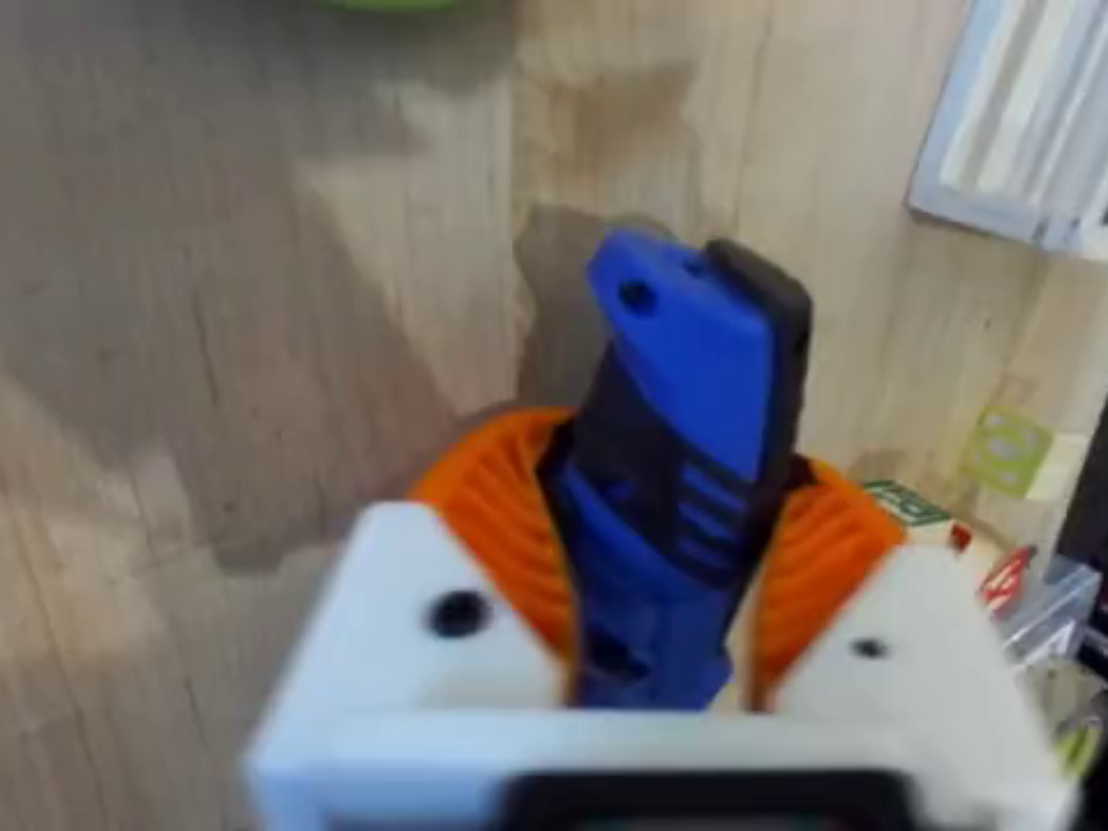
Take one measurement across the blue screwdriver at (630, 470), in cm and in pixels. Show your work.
Physical span ≈ 5.2 cm
Endpoints: (546, 460), (787, 489)
Span in pixels = √((787 - 546)² + (489 - 460)²) = 243 px
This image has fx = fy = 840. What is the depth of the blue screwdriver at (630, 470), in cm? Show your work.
Distance = focal length · physical span / span in pixels = 840 · 5.2 / 243 = 18.0 cm
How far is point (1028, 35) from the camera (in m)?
0.236
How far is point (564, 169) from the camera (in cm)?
17.9
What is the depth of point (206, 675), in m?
0.179
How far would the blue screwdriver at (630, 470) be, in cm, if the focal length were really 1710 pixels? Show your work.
Distance = focal length · physical span / span in pixels = 1710 · 5.2 / 243 = 36.6 cm
